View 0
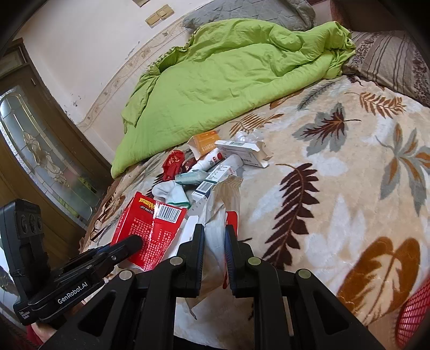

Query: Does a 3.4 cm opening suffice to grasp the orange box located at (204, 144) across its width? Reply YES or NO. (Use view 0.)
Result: NO.
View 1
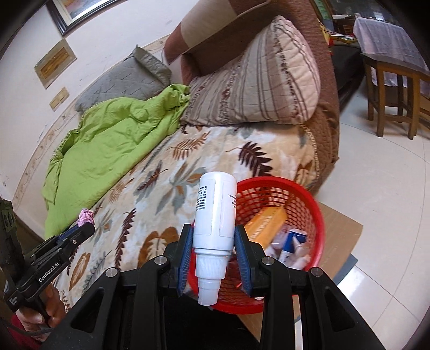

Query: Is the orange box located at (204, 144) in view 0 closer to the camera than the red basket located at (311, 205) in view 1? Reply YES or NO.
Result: NO.
